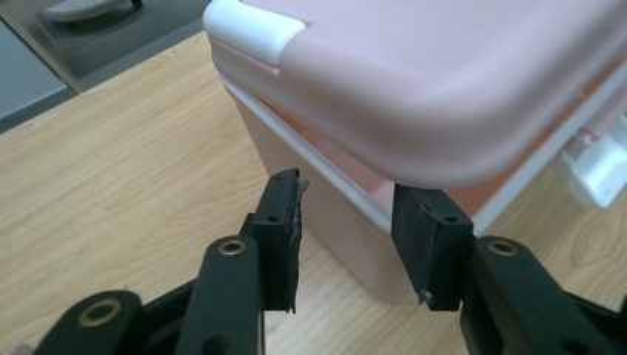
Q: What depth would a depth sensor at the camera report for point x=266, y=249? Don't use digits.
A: three inches
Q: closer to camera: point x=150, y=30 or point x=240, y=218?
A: point x=240, y=218
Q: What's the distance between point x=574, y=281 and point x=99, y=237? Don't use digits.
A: fourteen inches
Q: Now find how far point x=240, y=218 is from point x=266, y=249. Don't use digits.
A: eight inches
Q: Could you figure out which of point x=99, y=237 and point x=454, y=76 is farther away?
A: point x=99, y=237
